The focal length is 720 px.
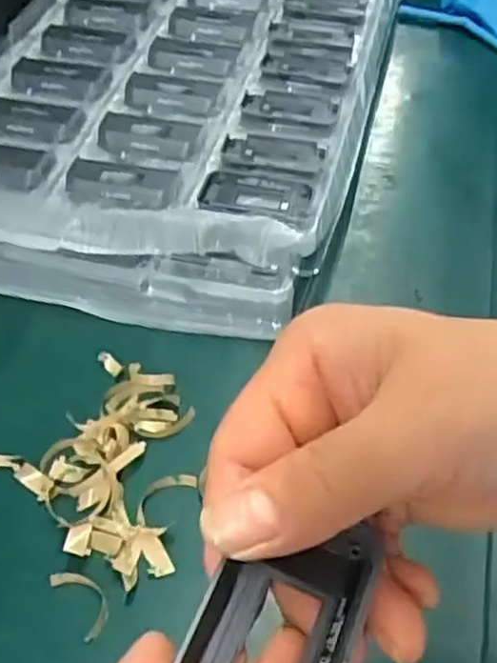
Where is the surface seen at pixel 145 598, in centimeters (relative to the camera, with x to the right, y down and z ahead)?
(-5.1, 13.4, 35.1)

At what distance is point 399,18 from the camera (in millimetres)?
777

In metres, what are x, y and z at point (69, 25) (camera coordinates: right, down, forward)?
(-0.154, -0.261, 0.681)

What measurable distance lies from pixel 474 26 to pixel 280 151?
1.107ft

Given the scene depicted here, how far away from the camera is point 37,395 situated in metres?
0.44

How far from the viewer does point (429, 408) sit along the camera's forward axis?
0.17 m

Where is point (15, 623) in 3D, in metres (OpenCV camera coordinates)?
(-0.113, 0.143, 0.344)

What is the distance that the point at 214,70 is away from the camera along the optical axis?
24.69 inches

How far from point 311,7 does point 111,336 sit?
0.41 metres

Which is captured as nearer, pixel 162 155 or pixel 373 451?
pixel 373 451

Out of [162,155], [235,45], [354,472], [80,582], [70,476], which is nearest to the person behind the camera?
[354,472]

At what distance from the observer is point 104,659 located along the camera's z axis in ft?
1.08

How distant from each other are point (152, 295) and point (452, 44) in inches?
17.63

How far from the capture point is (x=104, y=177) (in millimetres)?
532

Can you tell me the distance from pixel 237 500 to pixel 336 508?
0.02 metres

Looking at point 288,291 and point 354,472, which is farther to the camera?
point 288,291

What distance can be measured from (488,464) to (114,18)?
2.109ft

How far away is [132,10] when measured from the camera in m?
0.71

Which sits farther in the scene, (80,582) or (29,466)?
(29,466)

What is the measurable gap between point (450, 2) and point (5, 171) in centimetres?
49.0

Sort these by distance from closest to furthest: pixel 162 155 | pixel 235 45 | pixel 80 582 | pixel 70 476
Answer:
1. pixel 80 582
2. pixel 70 476
3. pixel 162 155
4. pixel 235 45

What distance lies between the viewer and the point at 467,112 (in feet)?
2.18

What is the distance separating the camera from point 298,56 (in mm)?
641
